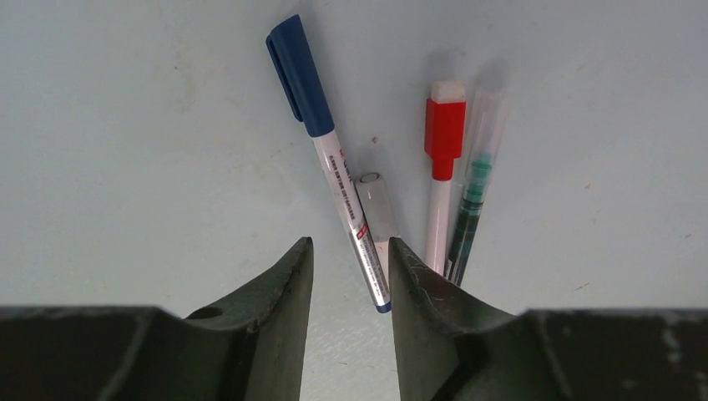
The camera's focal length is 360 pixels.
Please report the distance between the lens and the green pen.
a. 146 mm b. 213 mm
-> a. 146 mm
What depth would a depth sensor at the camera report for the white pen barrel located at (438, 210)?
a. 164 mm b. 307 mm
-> a. 164 mm
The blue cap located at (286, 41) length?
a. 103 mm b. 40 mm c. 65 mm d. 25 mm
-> b. 40 mm
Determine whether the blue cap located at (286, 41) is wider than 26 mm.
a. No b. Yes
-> a. No
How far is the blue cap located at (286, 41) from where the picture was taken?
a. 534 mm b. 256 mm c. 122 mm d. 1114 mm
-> c. 122 mm
